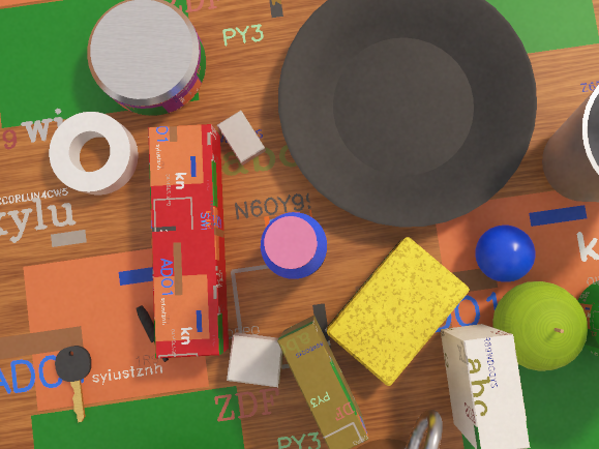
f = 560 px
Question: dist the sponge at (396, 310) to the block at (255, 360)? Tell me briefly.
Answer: About 11.1 centimetres.

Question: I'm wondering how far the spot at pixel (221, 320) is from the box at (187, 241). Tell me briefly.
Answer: Around 6.3 centimetres, point to point.

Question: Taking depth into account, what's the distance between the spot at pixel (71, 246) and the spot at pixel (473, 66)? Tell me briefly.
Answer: roughly 35.0 centimetres

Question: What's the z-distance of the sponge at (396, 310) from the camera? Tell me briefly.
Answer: I'd estimate 41.1 centimetres.

